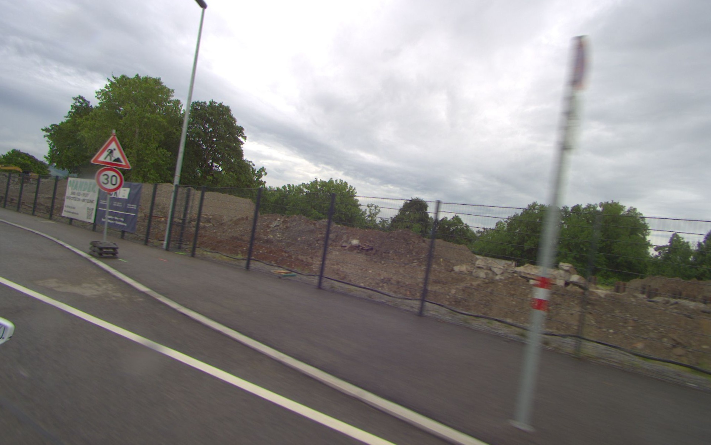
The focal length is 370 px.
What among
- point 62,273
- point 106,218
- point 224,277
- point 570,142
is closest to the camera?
point 570,142

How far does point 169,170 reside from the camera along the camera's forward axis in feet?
215

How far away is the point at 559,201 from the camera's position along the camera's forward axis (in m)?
3.05

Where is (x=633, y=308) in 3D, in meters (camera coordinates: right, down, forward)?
(10.13, 2.69, 13.42)

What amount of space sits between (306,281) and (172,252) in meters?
5.23

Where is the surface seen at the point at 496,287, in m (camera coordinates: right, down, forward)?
(5.87, 2.24, 15.43)

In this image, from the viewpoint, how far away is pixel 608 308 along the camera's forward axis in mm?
13573

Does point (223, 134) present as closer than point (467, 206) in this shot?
No

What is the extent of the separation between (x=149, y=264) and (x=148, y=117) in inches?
2255

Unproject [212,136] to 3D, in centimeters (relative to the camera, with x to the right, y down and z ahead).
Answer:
(-2712, -1725, 6851)

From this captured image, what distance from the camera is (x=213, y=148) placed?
67770mm

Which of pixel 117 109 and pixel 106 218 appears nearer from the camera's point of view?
pixel 106 218

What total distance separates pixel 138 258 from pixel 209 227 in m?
23.4

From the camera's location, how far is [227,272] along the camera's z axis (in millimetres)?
8885

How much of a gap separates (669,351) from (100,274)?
51.4 ft

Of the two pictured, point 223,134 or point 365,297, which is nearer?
point 365,297

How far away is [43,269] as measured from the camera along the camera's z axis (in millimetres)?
6860

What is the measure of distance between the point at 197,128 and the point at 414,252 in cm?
5558

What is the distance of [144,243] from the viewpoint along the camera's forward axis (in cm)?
1271

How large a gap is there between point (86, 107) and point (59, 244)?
72456 mm

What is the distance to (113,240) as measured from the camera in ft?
41.6

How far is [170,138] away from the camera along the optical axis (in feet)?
249

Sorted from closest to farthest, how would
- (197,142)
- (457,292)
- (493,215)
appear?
1. (493,215)
2. (457,292)
3. (197,142)
